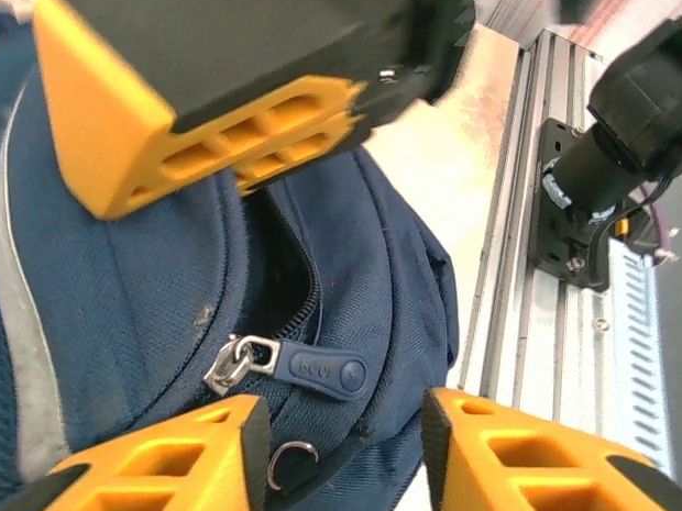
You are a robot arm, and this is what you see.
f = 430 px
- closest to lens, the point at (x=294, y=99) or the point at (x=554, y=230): point at (x=294, y=99)
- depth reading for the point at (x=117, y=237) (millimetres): 96
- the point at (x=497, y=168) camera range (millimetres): 401
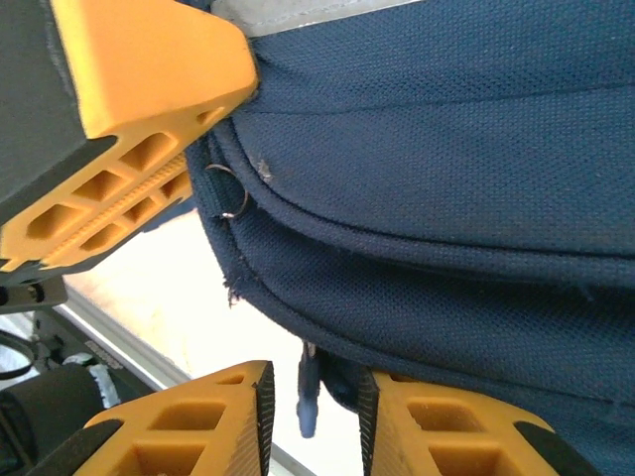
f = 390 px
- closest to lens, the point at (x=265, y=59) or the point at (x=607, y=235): point at (x=607, y=235)
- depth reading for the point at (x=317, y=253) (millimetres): 85
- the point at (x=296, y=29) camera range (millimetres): 84
